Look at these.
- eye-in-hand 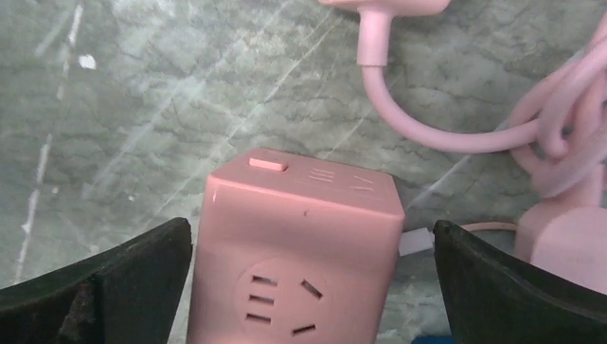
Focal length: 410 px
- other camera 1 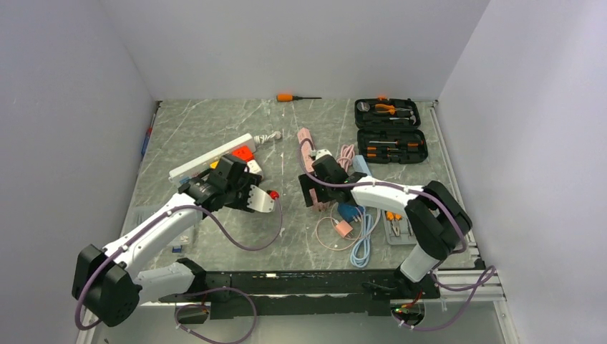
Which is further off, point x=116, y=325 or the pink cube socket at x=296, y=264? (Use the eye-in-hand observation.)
The pink cube socket at x=296, y=264
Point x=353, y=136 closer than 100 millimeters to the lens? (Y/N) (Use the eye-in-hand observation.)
N
